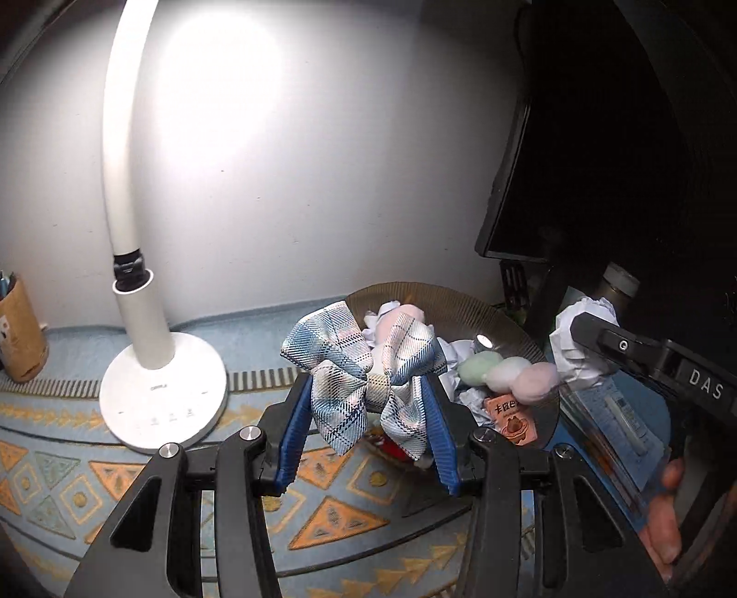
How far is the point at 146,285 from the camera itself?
20.2 cm

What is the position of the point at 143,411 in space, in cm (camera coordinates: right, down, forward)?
(-21.6, 10.1, 19.9)

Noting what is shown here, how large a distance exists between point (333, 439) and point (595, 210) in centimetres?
41.9

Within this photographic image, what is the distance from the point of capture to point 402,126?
0.272 metres

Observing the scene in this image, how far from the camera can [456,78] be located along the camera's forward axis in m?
0.248

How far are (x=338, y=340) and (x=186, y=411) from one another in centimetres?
20.2

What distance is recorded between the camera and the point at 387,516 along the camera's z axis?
19.4 cm

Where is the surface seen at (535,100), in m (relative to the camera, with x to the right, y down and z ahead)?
(0.166, -0.203, 0.184)

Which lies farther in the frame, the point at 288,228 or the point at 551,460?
the point at 288,228

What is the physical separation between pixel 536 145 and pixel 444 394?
10.65 inches

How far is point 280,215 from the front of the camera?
29.0 centimetres

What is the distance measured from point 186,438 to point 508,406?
29.6cm

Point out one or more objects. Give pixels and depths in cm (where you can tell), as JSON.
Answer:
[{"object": "bowl", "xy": [477, 317], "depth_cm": 37.1}, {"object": "lamp", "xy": [160, 405], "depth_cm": 21.2}, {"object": "bow", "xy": [363, 368], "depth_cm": 12.0}, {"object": "tabletop", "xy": [65, 469]}]

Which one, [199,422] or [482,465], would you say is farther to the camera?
[199,422]

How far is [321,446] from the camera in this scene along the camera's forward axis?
0.797ft

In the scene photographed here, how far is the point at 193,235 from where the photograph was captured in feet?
0.859

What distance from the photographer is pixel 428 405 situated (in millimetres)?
104

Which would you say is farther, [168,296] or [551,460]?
[168,296]
